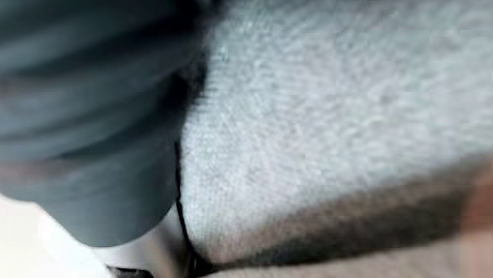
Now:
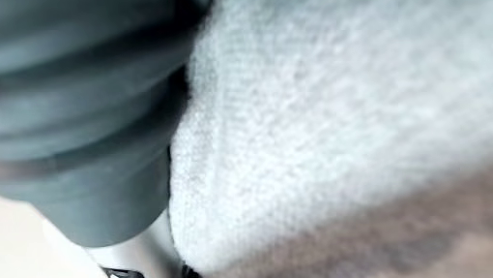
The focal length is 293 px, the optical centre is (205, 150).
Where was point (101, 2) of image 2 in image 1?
on the gripper
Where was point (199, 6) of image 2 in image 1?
on the gripper
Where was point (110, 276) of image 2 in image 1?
on the gripper
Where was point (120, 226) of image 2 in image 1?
on the gripper
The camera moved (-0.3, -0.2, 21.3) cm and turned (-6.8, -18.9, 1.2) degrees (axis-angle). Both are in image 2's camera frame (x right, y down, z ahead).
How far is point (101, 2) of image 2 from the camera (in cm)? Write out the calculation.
Match in image 1: it moves with the camera, so can't triangulate
Depth by eye ~ 3.7 cm
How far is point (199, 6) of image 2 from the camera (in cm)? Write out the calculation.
Match in image 1: it moves with the camera, so can't triangulate
Depth by eye ~ 4.6 cm
